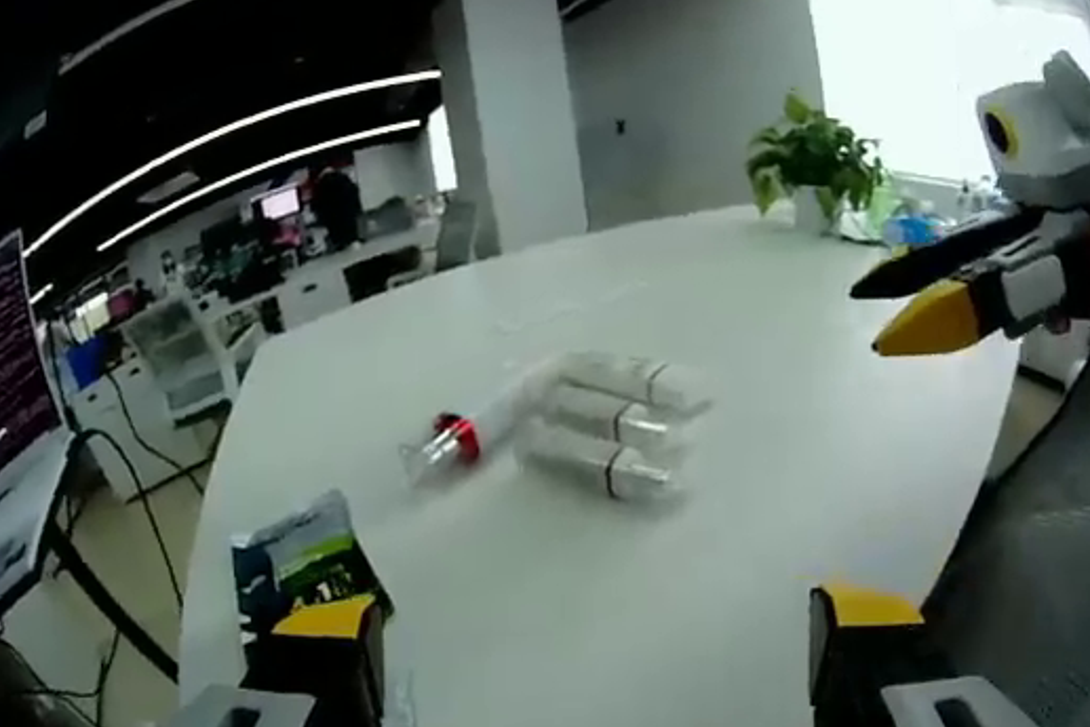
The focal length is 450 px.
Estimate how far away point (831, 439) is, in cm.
30.7
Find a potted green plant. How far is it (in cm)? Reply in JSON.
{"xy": [810, 161], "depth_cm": 91.4}
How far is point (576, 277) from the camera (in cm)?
82.7
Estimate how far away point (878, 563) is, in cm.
20.3
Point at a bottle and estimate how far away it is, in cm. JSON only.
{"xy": [614, 468], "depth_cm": 27.9}
